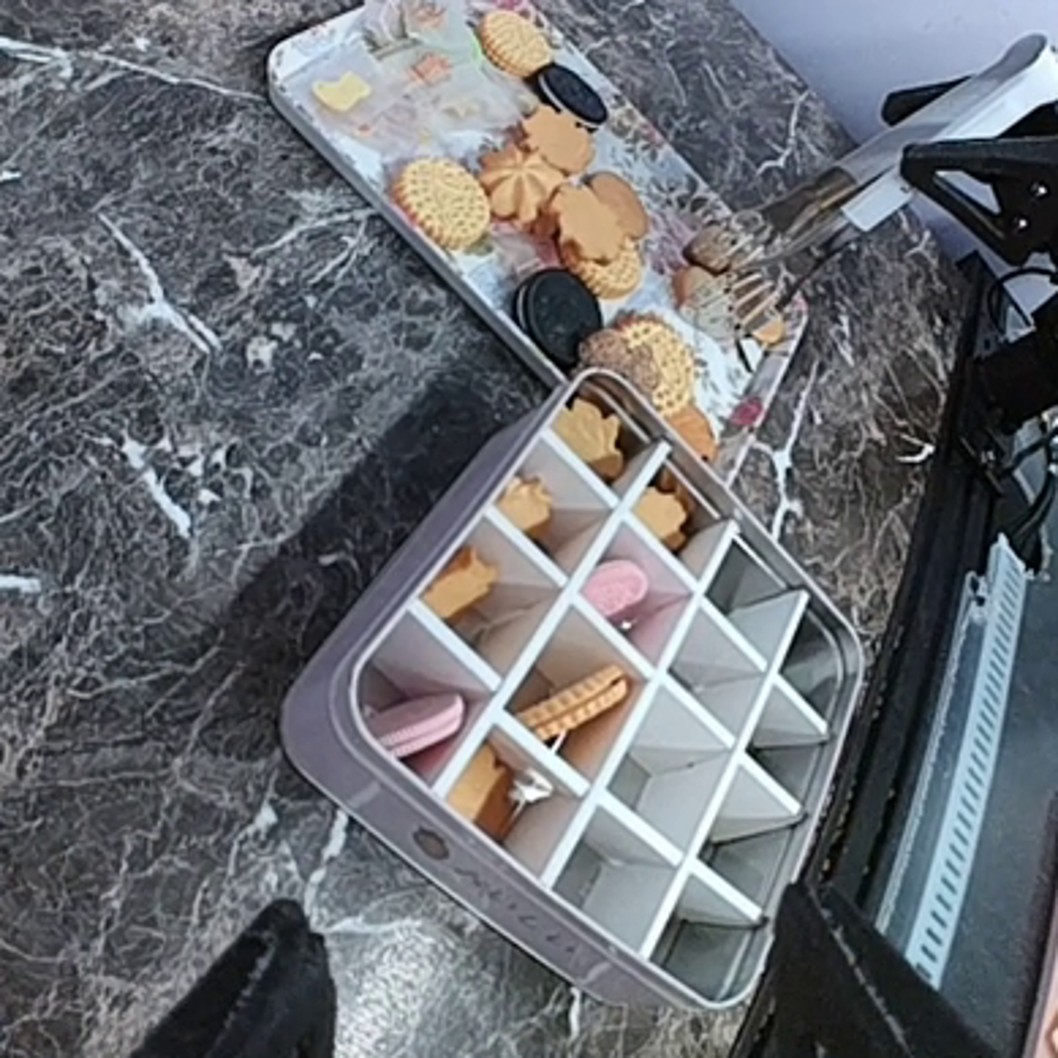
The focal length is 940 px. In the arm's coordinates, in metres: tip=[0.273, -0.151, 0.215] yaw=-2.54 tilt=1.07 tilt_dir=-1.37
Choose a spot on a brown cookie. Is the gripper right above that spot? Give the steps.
Brown cookie: pixel (553, 134)
Where the gripper would land: (156, 917)
Error right in the image: about 0.132 m
Error up in the image: about 0.378 m
Image right, in the arm's axes = (cos(yaw), sin(yaw)) = (cos(-2.54), sin(-2.54)) = (-0.824, -0.566)
Image up, in the arm's axes = (-sin(yaw), cos(yaw)) = (0.566, -0.824)
Move = error right * image right + error up * image up = 0.132 * (-0.824, -0.566) + 0.378 * (0.566, -0.824) = (0.105, -0.386) m
Goal = tip + move = (0.273, -0.151) + (0.105, -0.386) = (0.378, -0.537) m
Length of the move = sqrt(0.105^2 + (-0.386)^2) = 0.400 m
Lined up (within 0.02 m)? 0.400 >= 0.02, so no
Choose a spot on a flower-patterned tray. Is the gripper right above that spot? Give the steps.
Flower-patterned tray: pixel (741, 373)
Where the gripper would land: (156, 917)
Error right in the image: about 0.270 m
Error up in the image: about 0.289 m
Image right, in the arm's axes = (cos(yaw), sin(yaw)) = (cos(-2.54), sin(-2.54)) = (-0.824, -0.566)
Image up, in the arm's axes = (-sin(yaw), cos(yaw)) = (0.566, -0.824)
Move = error right * image right + error up * image up = 0.270 * (-0.824, -0.566) + 0.289 * (0.566, -0.824) = (-0.059, -0.391) m
Goal = tip + move = (0.273, -0.151) + (-0.059, -0.391) = (0.214, -0.542) m
Length of the move = sqrt((-0.059)^2 + (-0.391)^2) = 0.395 m
Lined up (within 0.02 m)? 0.395 >= 0.02, so no
